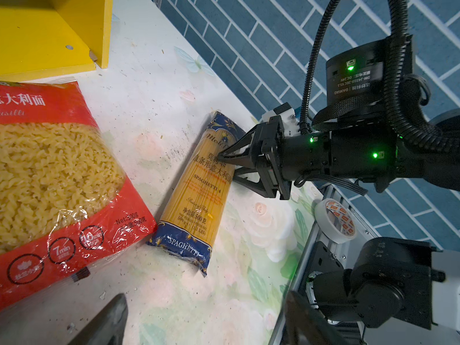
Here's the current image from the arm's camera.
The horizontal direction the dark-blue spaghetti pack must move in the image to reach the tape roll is right.
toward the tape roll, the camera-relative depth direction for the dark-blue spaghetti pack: farther
